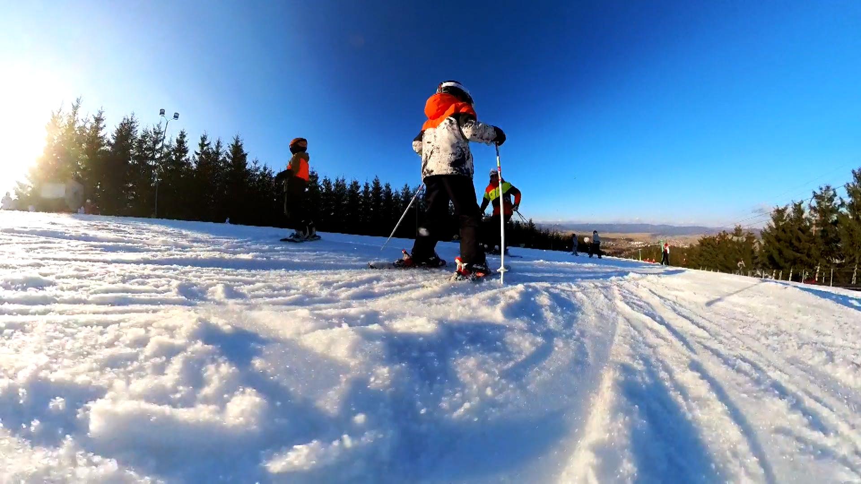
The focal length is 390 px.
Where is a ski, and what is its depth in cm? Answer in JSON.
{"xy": [398, 266], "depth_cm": 257.7}
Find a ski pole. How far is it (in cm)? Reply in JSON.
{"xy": [501, 222], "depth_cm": 237.8}
